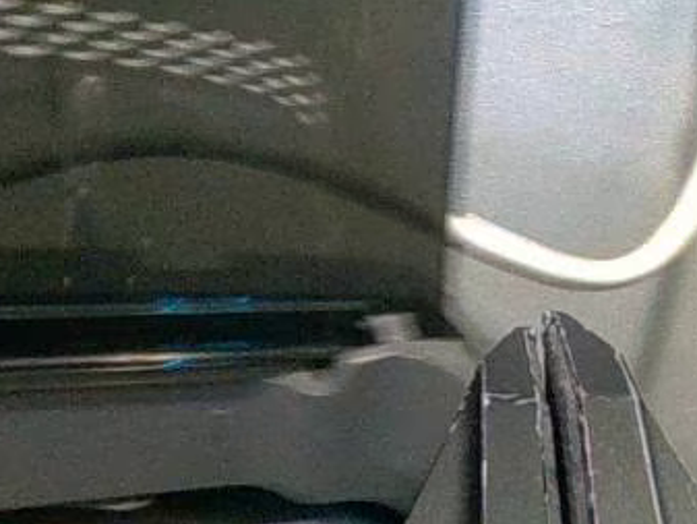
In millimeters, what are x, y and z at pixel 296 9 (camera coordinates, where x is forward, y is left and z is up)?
(418, 25, 125)

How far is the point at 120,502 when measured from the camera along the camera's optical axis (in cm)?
48.3

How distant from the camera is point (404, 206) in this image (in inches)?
18.43

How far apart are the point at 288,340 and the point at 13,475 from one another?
0.15 m

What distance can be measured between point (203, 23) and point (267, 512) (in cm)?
28.2

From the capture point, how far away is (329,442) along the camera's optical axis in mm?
464

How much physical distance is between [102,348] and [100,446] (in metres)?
0.05

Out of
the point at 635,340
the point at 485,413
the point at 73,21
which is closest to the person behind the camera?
the point at 485,413

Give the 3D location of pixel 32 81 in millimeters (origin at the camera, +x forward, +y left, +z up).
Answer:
(398, 143, 82)

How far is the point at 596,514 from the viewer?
2.91 inches

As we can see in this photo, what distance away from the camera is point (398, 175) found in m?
0.46

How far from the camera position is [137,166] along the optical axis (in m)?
0.42

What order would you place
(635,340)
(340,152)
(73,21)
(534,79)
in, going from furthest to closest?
1. (635,340)
2. (534,79)
3. (340,152)
4. (73,21)

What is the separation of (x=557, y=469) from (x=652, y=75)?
26.07 inches

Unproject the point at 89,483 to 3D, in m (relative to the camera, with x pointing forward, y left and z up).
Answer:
(0.445, 0.130, -0.112)

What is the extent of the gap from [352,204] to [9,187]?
168mm

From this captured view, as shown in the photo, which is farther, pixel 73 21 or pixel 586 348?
pixel 73 21

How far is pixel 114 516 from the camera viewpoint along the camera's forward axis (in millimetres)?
489

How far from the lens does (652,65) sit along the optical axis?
2.214 ft

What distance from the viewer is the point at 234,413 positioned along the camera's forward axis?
1.491ft

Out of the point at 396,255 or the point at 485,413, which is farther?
the point at 396,255

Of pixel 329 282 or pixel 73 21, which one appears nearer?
pixel 73 21
